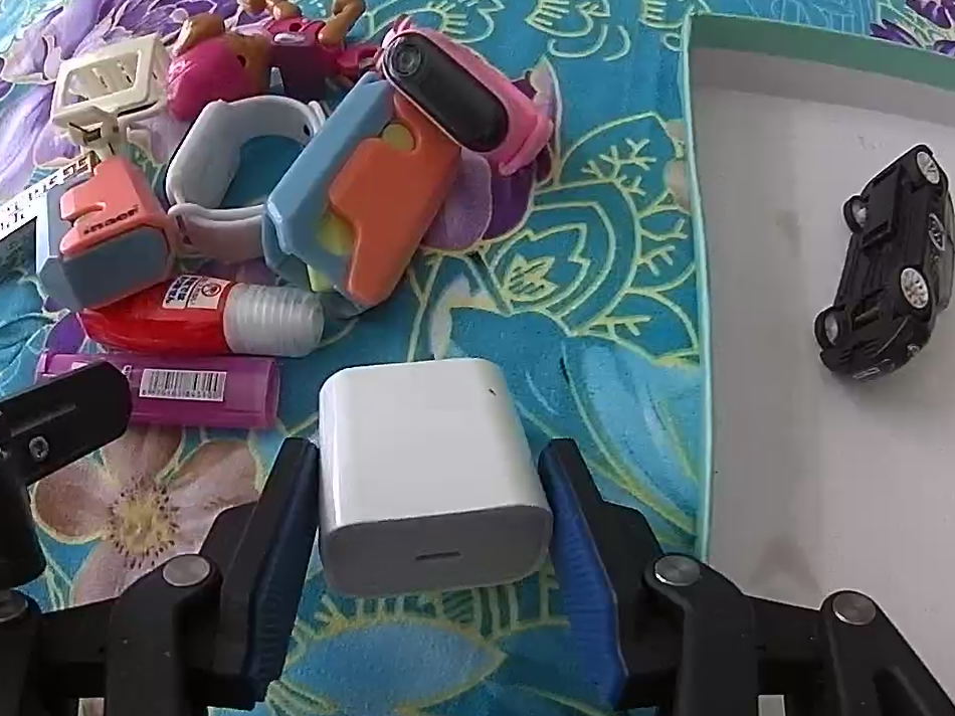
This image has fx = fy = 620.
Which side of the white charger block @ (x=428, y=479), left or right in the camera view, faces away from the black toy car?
Left.
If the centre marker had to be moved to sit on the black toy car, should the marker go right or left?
Right.
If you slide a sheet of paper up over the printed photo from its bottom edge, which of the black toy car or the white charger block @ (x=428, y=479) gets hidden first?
The white charger block.
